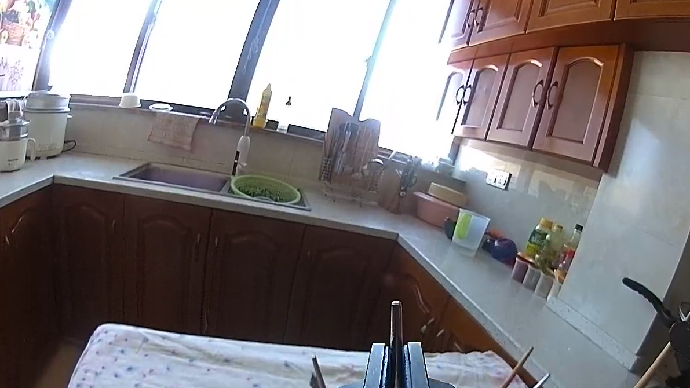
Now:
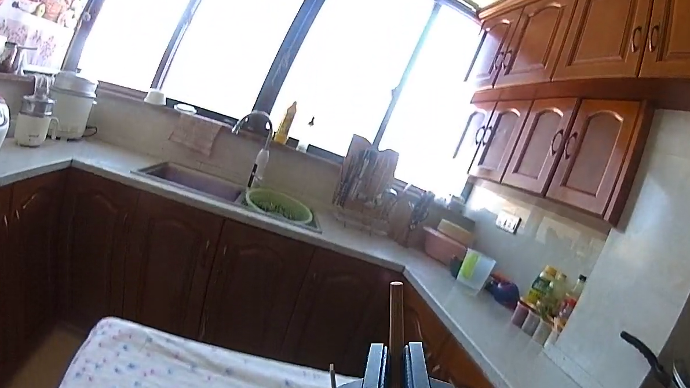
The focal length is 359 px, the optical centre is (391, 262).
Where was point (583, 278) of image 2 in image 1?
[580, 227]
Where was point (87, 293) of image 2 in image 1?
[87, 306]
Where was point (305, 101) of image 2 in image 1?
[279, 82]
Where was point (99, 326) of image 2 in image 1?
[95, 335]
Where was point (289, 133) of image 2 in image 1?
[267, 116]
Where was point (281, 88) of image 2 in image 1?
[254, 73]
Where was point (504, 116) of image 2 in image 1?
[482, 73]
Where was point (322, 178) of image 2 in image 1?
[306, 156]
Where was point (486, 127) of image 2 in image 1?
[465, 86]
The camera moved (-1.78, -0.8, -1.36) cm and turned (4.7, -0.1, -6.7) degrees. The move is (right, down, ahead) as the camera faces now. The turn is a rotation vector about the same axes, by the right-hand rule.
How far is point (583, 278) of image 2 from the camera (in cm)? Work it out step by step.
Match in image 1: (580, 227)
Lens distortion: too large to triangulate
Estimated depth: about 121.2 cm
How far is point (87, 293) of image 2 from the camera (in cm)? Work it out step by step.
Match in image 1: (87, 306)
Lens distortion: too large to triangulate
Estimated depth: about 106.5 cm
